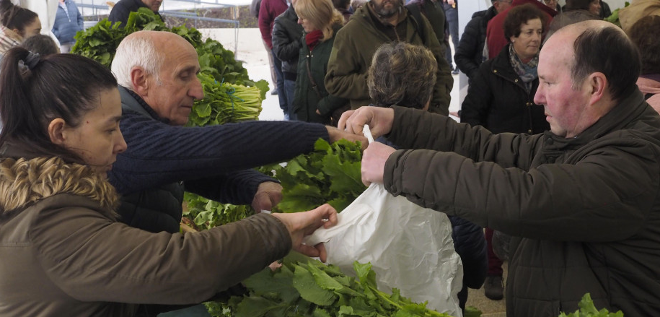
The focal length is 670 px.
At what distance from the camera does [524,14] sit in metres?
4.60

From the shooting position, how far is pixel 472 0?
25.0 feet

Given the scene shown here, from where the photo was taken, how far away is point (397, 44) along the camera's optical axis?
3.03 m

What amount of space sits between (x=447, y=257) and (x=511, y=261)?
0.20 metres

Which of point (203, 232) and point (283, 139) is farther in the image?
point (283, 139)

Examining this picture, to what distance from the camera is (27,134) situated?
161cm

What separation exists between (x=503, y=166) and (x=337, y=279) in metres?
0.84

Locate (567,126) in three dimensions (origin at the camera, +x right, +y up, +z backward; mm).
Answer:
(656, 88, -1850)

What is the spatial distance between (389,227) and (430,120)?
23.1 inches

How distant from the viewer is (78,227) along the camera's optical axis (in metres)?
1.48

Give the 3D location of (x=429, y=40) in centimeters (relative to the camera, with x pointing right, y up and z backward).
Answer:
(72, 85, -487)

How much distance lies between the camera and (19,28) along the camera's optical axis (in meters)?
5.79

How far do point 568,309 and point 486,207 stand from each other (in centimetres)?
40

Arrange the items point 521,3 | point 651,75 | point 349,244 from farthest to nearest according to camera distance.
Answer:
point 521,3 > point 651,75 > point 349,244

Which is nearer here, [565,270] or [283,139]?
[565,270]

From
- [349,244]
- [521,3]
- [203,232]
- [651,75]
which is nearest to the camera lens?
[203,232]

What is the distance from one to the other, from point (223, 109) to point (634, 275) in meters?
2.55

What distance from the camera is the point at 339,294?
1643mm

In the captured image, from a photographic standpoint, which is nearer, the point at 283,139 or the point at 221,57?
the point at 283,139

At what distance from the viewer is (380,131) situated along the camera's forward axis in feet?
7.77

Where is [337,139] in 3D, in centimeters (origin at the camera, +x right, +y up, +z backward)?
(3, 6, -229)

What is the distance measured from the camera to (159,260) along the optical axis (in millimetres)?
1458

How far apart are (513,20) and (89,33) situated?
9.48ft
